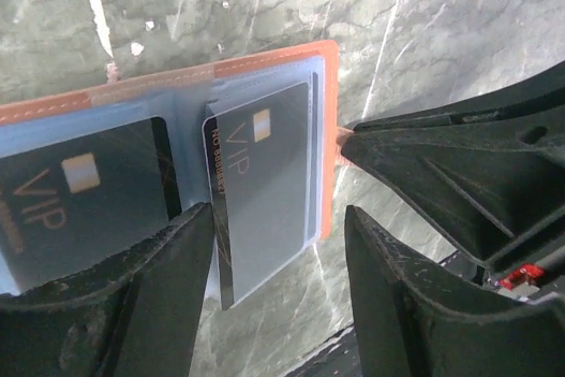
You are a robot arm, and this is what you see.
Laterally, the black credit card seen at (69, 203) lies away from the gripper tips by 0.07 metres to the left.
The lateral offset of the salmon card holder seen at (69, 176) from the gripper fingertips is 0.07 metres to the left.
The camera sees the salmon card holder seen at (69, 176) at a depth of 0.13 metres.
